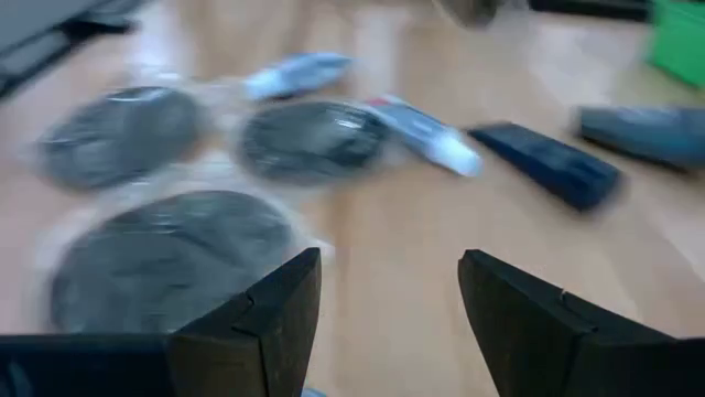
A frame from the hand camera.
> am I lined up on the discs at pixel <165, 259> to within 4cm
nope
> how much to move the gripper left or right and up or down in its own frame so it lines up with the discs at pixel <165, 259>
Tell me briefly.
The gripper should go 9.4cm left and 2.4cm down.
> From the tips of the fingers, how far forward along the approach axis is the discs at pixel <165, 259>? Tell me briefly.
Estimated 4.3cm.
